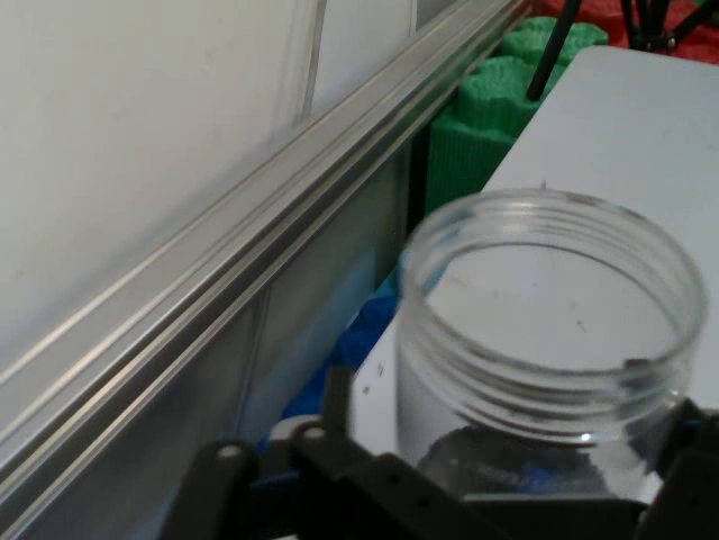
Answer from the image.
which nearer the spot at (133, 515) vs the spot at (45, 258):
The spot at (45, 258).
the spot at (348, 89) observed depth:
69.3 cm.
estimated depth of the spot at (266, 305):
67.5 cm.
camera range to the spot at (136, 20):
43.0 cm.
